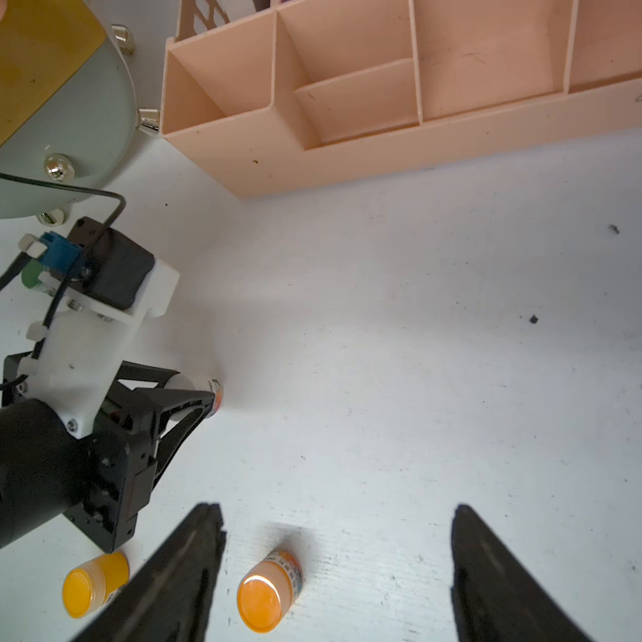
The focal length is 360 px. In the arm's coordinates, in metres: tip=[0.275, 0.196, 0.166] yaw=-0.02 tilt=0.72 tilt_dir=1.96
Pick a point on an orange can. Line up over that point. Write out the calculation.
Orange can: pixel (267, 594)
Where the gripper would land: (405, 443)
Error right in the image ~ -0.084 m
Error up in the image ~ -0.086 m
Image right, in the arm's axes = (cos(yaw), sin(yaw)) = (cos(-0.02), sin(-0.02)) = (1.000, -0.020)
Image up, in the arm's axes = (-sin(yaw), cos(yaw)) = (0.020, 1.000)
Move = error right * image right + error up * image up = -0.084 * (1.000, -0.020) + (-0.086) * (0.020, 1.000) = (-0.086, -0.084) m
New position = tip + move = (0.275, 0.196) + (-0.086, -0.084) = (0.189, 0.112) m
Distance to move = sqrt((-0.086)**2 + (-0.084)**2) = 0.120 m
Lined up before moving (within 0.02 m)? 0.120 >= 0.02, so no
